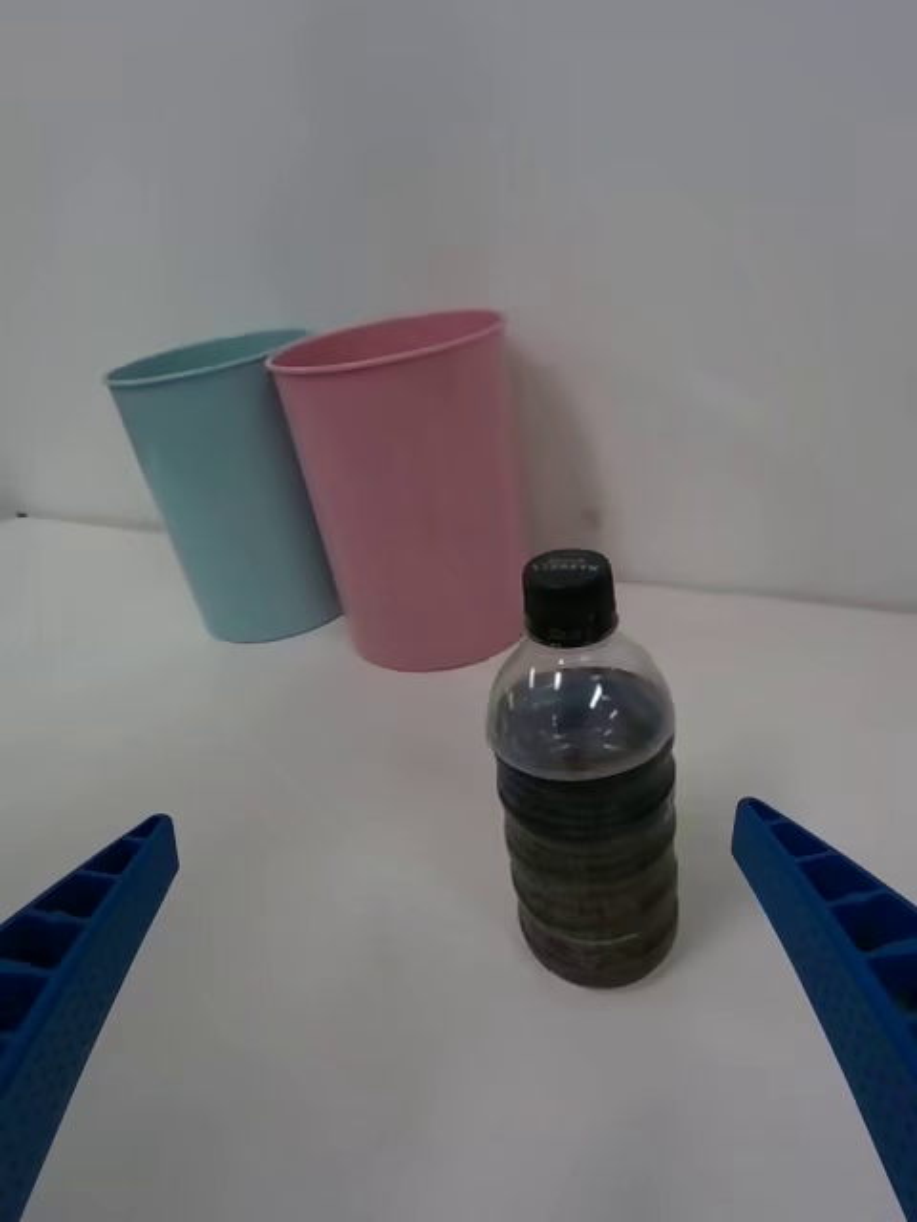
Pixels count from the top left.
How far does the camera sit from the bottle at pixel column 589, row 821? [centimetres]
~26.3 cm
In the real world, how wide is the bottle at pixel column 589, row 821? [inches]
~2.5 in
